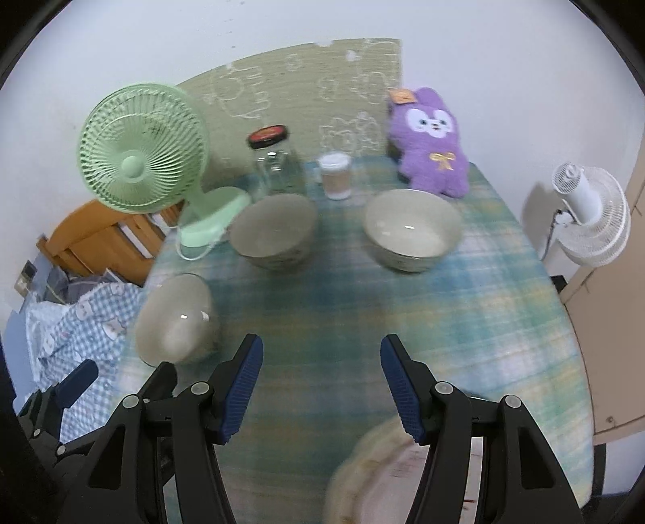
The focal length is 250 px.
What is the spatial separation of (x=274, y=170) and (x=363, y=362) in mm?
305

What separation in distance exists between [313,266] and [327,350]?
0.407 feet

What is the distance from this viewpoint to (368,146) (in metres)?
0.470

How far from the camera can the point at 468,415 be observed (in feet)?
0.193

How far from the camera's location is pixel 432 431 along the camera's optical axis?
60 millimetres

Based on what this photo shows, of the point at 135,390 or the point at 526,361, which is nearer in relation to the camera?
the point at 526,361

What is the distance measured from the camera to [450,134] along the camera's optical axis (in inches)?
13.26

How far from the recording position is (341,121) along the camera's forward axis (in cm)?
42.7

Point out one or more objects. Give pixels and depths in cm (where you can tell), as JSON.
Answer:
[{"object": "green desk fan", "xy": [141, 153], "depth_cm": 22.5}, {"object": "purple plush", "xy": [433, 141], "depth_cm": 33.9}, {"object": "white fan", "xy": [593, 218]}, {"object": "glass jar", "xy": [276, 161]}, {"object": "small cup", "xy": [335, 175], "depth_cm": 38.9}]

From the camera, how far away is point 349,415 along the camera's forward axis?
22.6 centimetres

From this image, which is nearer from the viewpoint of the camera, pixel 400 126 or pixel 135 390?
pixel 135 390

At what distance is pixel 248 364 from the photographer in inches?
3.69

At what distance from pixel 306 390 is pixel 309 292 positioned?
0.126 m

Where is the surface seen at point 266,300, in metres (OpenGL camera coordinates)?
(-0.073, -0.032, -0.326)

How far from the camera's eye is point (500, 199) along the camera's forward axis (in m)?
0.374

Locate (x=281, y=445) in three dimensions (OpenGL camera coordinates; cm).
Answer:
(-4.2, -17.6, -21.4)

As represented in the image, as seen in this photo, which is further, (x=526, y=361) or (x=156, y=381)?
(x=526, y=361)

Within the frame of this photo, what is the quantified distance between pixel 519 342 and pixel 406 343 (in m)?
0.154
